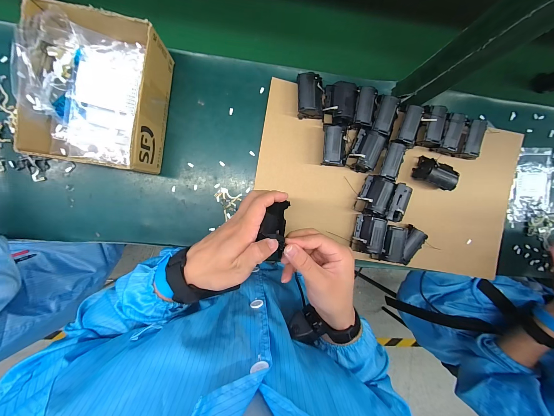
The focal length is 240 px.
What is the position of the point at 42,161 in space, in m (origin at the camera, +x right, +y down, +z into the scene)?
(-0.391, -0.077, 0.395)

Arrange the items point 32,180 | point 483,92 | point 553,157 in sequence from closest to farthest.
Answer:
point 32,180
point 553,157
point 483,92

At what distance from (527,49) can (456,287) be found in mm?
551

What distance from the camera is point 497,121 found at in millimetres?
488

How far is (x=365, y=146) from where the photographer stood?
0.416m

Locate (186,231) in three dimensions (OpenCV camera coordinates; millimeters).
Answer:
(-164, 43, 430)

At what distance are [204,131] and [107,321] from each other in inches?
12.63

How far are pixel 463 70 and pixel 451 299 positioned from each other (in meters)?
0.552

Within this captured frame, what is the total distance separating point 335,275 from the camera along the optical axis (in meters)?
0.295

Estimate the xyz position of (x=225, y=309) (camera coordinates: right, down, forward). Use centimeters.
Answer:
(-7.4, 14.6, 34.0)

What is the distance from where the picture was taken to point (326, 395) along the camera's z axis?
252 mm

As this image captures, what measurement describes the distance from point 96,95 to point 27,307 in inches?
18.64

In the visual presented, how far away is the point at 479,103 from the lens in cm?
47.0

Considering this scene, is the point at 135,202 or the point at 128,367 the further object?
the point at 135,202

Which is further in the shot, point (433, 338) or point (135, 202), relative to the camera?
point (433, 338)

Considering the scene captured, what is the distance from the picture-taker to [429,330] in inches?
25.91

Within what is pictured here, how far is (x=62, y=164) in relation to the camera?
0.399 m

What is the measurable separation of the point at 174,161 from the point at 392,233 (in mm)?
411

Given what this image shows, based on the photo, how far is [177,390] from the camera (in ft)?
0.679

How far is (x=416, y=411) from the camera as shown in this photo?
1246 millimetres

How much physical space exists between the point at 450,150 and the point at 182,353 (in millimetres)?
521

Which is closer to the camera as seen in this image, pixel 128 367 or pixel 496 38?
pixel 128 367

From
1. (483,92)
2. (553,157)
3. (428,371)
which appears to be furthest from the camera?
(428,371)
